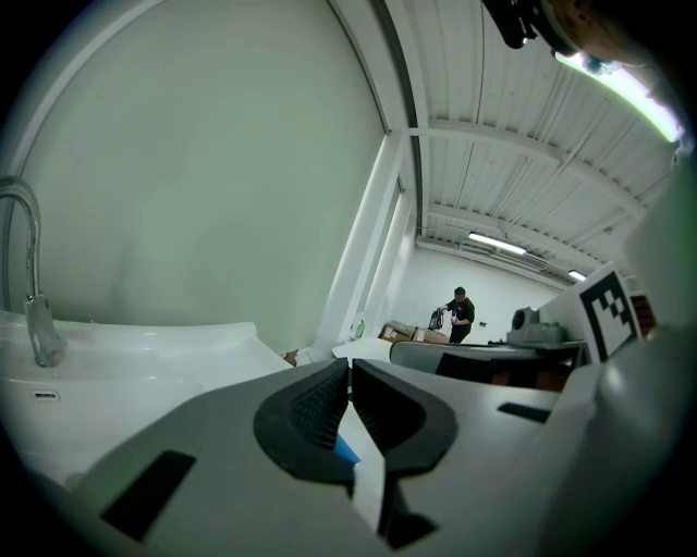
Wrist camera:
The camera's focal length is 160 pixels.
[request] How far is point column 256, row 300 from me, looking through this camera?
[reply] 0.70 meters
[request] From the camera, how far is point column 294, row 131?
[reply] 0.57 meters
[request] What's the z-distance of point column 317, row 319 from the camera?
[reply] 1.25 meters
[request] Is point column 469, row 148 more distant from the camera than 0.65 meters? Reply YES or NO.
[reply] YES
[request] Compared with point column 472, row 280, is point column 378, row 300 closer to the camera? Reply YES or NO.
[reply] YES
